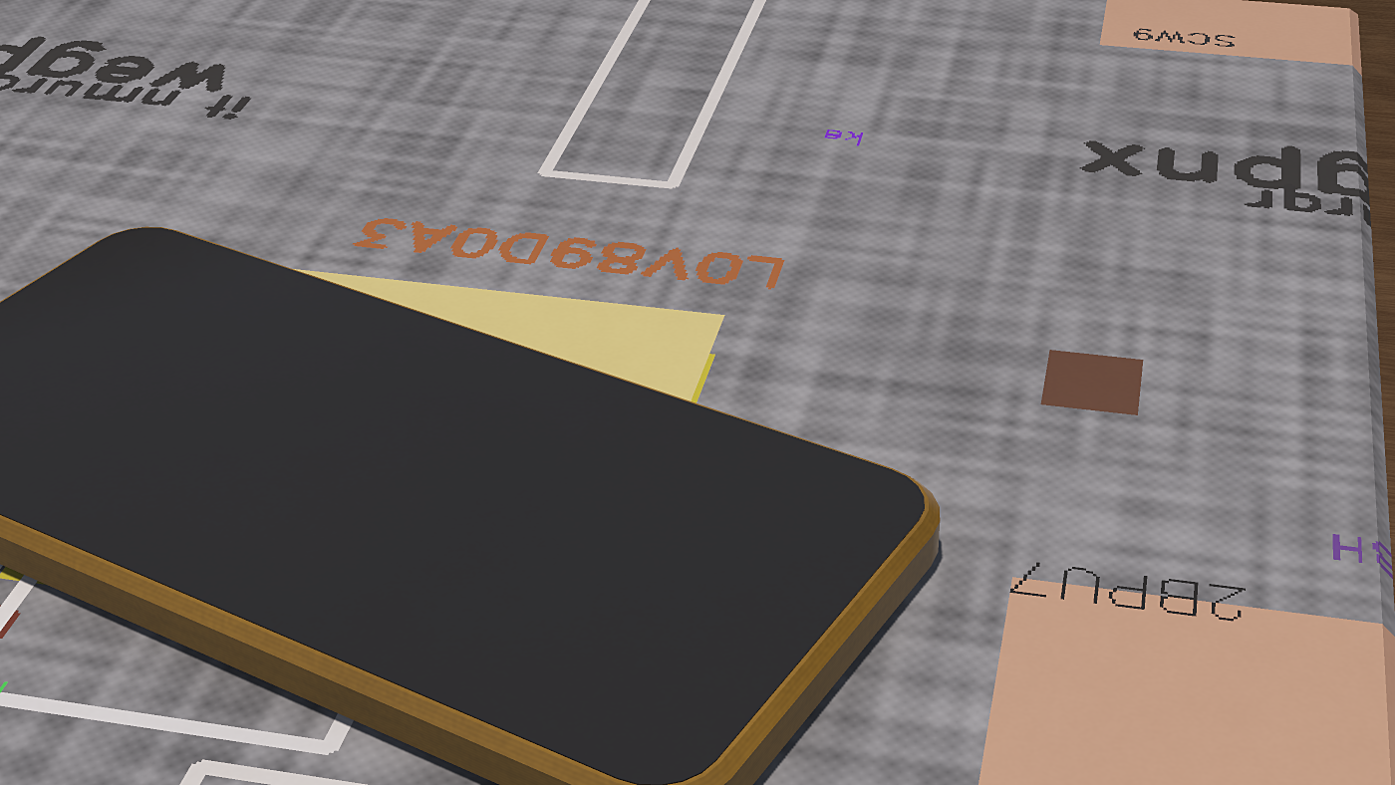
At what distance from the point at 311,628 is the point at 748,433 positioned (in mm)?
65

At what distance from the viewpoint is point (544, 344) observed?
0.324 metres

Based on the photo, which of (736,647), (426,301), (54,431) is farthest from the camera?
(426,301)

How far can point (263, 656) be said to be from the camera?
0.259 meters

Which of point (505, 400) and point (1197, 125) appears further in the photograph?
point (1197, 125)

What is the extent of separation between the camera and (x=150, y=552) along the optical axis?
0.891 ft

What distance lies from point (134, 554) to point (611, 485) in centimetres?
6.0

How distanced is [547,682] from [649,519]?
32 mm

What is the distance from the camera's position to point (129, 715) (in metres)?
0.259

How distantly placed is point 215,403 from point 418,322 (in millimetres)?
33

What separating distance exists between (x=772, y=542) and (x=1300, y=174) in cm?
14.1

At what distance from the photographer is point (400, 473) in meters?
0.284

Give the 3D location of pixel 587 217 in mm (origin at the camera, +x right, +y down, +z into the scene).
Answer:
(-18, -28, 355)

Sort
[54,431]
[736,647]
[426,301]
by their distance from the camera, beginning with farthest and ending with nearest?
[426,301]
[54,431]
[736,647]

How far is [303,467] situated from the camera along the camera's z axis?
28.6 centimetres

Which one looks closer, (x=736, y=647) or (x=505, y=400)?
(x=736, y=647)

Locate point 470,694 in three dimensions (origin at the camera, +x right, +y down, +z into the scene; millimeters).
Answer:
(-26, 34, 249)

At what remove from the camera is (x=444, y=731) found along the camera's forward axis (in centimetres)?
24.7

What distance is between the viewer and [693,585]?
265 mm

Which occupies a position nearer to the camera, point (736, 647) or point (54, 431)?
point (736, 647)

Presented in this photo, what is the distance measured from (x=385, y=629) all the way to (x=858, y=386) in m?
0.087

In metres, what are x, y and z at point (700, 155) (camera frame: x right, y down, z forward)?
(0.001, -0.040, 0.372)

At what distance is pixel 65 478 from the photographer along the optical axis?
284mm
